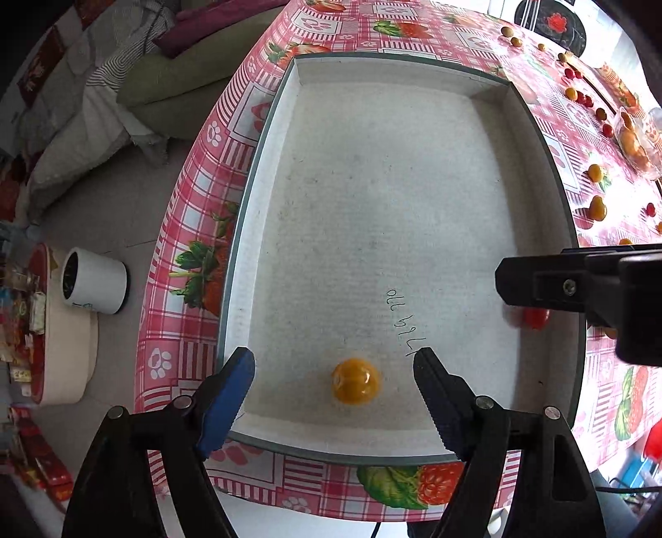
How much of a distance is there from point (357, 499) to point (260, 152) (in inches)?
8.91

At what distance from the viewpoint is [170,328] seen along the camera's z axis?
123 millimetres

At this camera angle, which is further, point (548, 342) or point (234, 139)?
point (234, 139)

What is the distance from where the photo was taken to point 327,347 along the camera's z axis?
14.0 centimetres

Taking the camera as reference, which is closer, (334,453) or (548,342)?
(334,453)

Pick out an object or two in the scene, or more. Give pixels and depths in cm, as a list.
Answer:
- orange fruit (355, 381): 11.5 cm
- white tray (265, 174): 14.9 cm

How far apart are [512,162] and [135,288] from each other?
46.01 inches

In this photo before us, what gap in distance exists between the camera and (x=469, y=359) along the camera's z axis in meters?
0.129

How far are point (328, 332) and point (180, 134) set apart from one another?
3.518 feet

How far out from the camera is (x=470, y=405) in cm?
7.0

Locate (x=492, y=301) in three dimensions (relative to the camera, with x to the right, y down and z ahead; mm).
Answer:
(98, 12, 134)

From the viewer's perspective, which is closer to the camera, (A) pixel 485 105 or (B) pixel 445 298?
(B) pixel 445 298

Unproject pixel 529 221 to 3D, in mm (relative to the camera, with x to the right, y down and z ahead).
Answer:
(143, -44, 142)

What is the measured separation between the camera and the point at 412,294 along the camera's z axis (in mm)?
141

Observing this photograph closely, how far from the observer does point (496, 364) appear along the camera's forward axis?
126 mm

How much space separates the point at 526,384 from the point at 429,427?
0.072 metres

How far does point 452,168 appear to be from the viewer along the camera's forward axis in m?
0.156

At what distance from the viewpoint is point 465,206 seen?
149 mm
